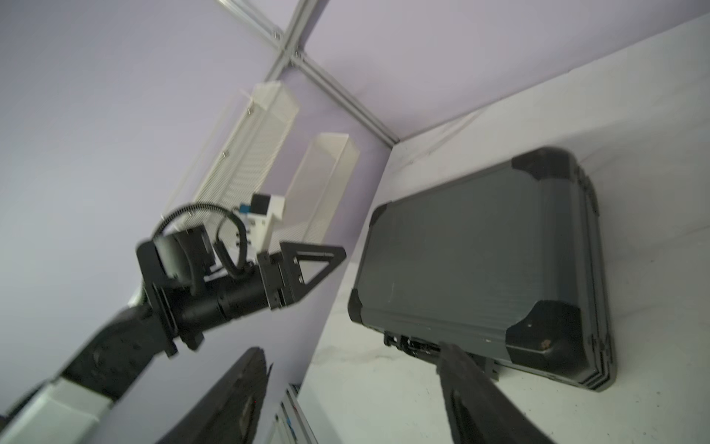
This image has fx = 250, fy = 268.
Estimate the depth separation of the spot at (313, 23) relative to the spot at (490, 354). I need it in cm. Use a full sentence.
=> Compared with the spot at (490, 354), the spot at (313, 23) is farther from the lens by 31.4 centimeters.
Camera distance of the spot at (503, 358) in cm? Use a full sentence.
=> From the viewpoint of this photo, the spot at (503, 358) is 22.5 centimeters away.
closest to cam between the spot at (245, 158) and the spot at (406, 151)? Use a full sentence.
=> From the camera's viewpoint, the closer of the spot at (245, 158) and the spot at (406, 151) is the spot at (245, 158).
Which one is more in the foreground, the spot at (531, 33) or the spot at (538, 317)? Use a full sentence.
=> Of the spot at (531, 33) and the spot at (538, 317), the shallower in depth is the spot at (538, 317).
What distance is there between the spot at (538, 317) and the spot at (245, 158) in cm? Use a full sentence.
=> Between the spot at (538, 317) and the spot at (245, 158), the distance is 52.3 centimeters.
